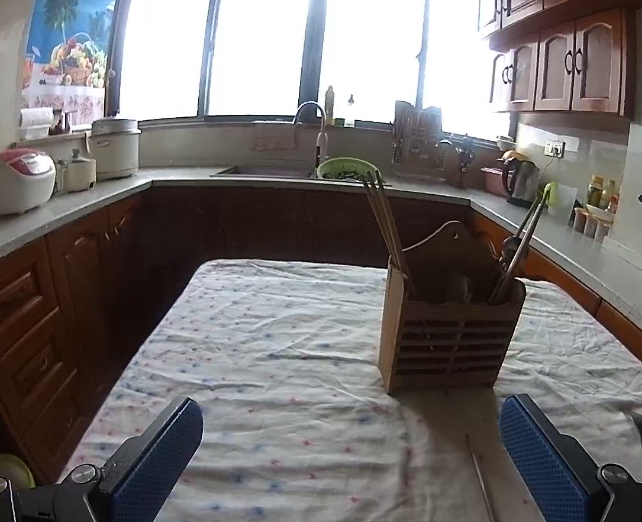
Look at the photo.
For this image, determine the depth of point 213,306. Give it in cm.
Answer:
55 cm
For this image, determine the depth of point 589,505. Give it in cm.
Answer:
5 cm
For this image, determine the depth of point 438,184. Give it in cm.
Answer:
181 cm
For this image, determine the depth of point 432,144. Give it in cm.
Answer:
179 cm
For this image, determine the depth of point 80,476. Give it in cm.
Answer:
6 cm
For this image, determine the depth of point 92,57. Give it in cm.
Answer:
168 cm
